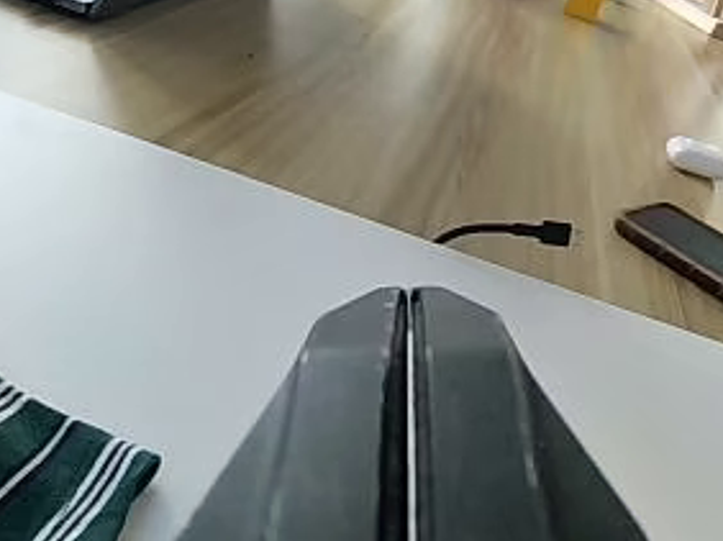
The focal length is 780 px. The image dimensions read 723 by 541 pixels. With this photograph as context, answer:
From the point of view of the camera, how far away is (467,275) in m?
0.380

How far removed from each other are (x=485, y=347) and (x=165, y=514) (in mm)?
166

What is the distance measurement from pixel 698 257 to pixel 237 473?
466mm

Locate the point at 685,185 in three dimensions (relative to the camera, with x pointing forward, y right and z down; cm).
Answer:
(61.3, 25.8, -6.7)

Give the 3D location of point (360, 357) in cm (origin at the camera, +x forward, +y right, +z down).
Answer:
(7.5, 0.0, 0.8)

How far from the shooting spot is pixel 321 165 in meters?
0.449

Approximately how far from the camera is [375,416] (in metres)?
0.068

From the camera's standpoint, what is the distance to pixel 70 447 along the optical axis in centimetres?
21.3

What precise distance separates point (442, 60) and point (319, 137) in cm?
29.3

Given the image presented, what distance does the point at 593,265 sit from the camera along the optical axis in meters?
0.445

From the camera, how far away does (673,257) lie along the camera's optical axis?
0.473 m

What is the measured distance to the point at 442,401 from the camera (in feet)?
0.228

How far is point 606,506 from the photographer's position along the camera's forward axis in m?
0.063

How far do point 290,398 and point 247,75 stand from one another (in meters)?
0.487

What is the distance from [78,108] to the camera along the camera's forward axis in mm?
421

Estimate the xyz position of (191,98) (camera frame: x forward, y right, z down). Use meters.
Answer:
(0.471, -0.101, -0.102)
